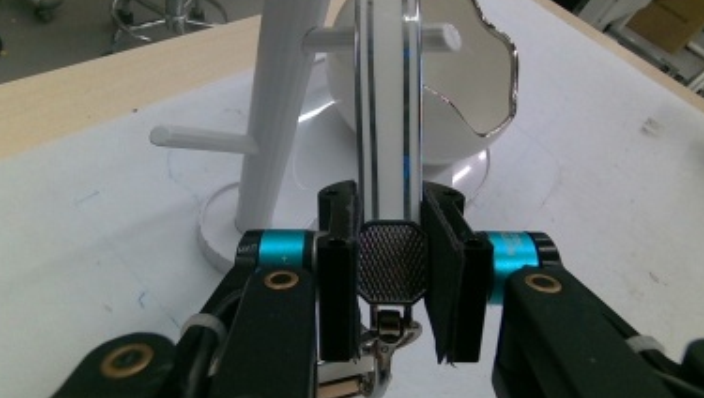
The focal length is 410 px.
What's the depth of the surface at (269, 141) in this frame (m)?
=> 0.17
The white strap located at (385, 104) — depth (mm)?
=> 81
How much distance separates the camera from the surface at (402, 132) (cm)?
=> 8
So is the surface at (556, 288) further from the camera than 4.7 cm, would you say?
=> Yes
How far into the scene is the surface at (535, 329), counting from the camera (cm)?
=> 6
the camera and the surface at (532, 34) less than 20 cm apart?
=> No
